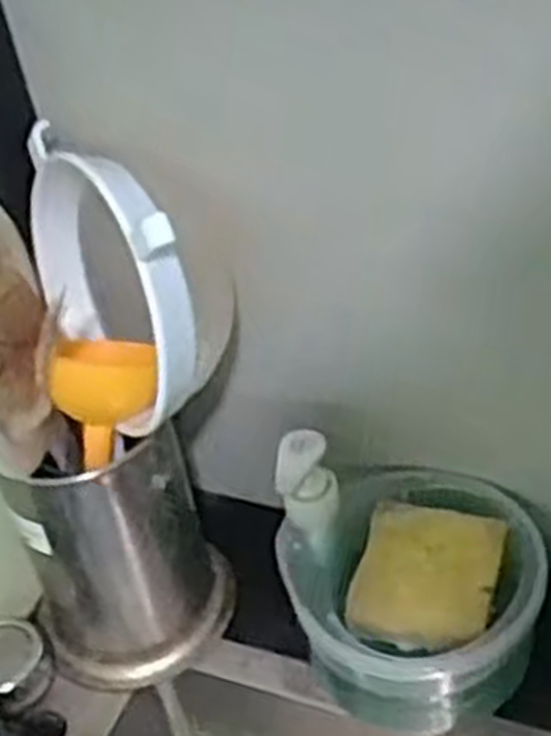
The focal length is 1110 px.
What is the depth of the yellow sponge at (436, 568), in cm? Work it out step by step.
Opposite edges: (440, 508), (409, 651)
Real span ≈ 8.3 cm
Span in pixels = √((440 - 409)² + (651 - 508)²) = 146 px
Depth = focal length · real span / span in pixels = 1110 · 8.3 / 146 = 63.1 cm
